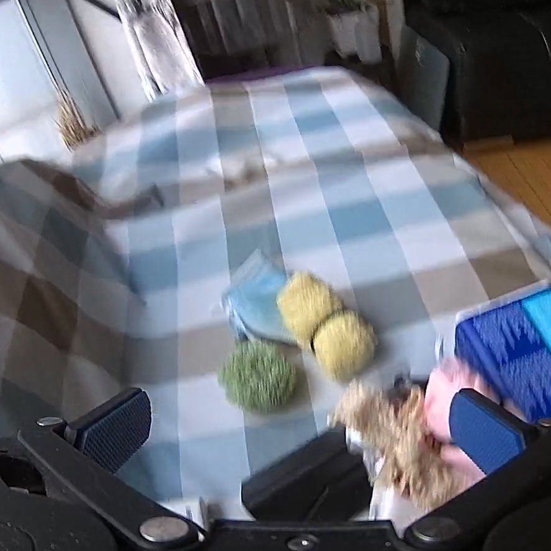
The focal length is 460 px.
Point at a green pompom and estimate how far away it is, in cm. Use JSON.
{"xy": [259, 377], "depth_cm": 36.4}
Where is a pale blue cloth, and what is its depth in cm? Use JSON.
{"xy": [252, 303], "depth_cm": 42.3}
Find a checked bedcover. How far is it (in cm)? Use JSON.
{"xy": [336, 191], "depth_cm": 55.2}
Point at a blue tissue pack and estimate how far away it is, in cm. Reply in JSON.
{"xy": [535, 358], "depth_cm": 30.9}
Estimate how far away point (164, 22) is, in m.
0.82
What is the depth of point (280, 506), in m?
0.29
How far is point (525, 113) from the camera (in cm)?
105.2
